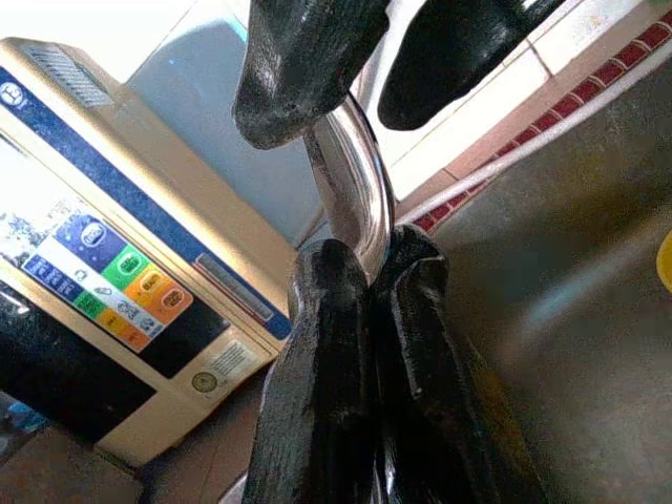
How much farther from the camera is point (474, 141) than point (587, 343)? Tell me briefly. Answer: Approximately 2.9 inches.
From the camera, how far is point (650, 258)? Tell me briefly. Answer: About 14.1 inches from the camera.
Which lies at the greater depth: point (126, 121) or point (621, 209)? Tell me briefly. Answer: Point (621, 209) lies farther out.
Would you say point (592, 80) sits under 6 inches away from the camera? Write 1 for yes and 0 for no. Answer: 0
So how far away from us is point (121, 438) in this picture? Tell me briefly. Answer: Its depth is about 13.6 inches.
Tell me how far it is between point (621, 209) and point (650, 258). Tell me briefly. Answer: approx 1.9 inches
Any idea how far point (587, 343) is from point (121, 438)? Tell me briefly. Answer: The distance is about 15.4 inches.
